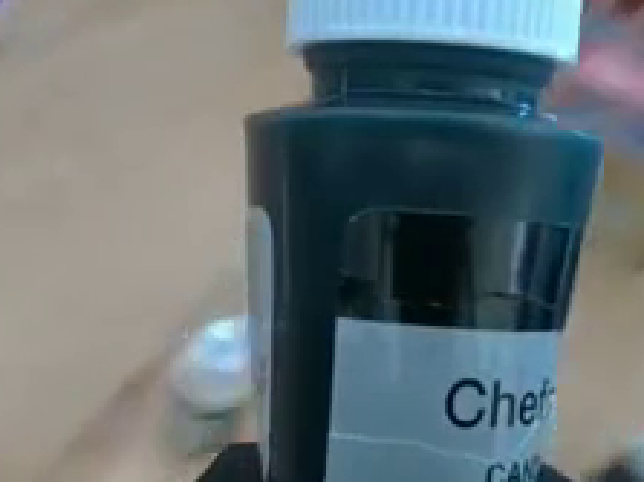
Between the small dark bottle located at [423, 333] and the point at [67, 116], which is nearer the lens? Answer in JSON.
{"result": "small dark bottle located at [423, 333]"}
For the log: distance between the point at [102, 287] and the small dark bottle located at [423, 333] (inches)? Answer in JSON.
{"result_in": 8.4}
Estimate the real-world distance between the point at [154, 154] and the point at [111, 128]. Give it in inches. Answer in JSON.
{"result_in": 0.7}
